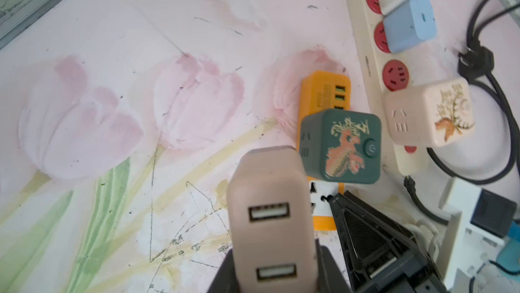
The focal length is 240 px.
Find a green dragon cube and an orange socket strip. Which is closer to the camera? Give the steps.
Green dragon cube: at (340, 134), depth: about 19.8 cm
Orange socket strip: at (326, 87), depth: about 26.5 cm
Comparison: 19.8 < 26.5
Closer: green dragon cube
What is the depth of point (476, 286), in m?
0.34
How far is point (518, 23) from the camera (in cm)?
39.1
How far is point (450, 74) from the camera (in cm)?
34.9
